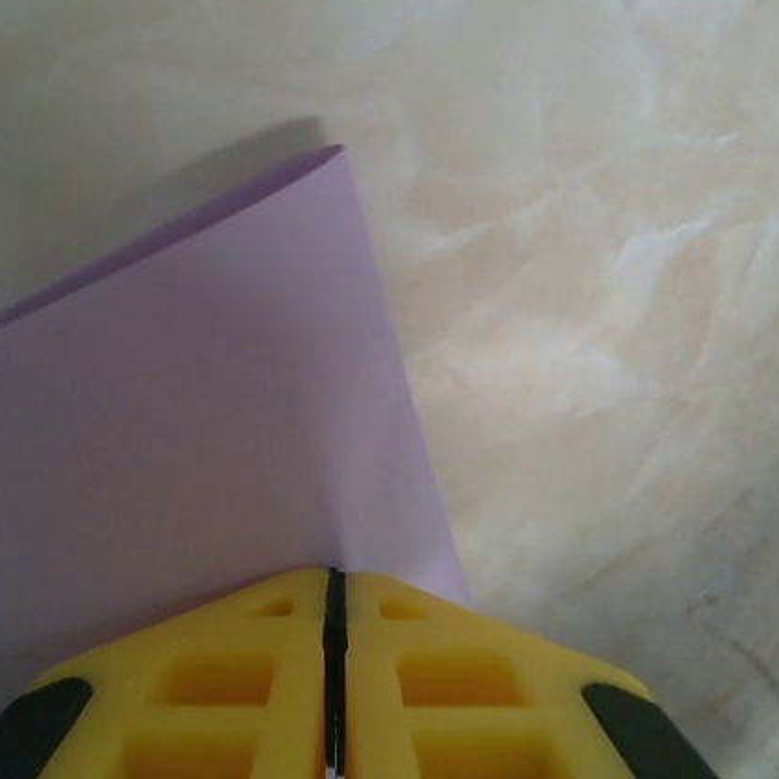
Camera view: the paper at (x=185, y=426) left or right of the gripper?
left
